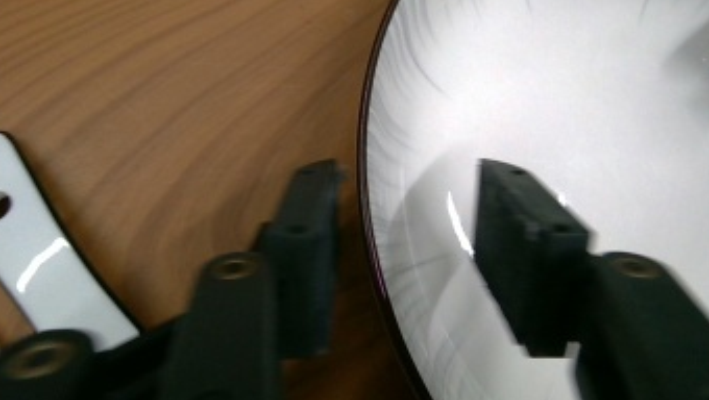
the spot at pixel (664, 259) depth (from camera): 125 mm.
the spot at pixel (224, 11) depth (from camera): 126 mm.
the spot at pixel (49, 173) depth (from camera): 107 mm.
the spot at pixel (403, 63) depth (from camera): 109 mm.
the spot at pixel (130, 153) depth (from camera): 112 mm.
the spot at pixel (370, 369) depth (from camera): 113 mm.
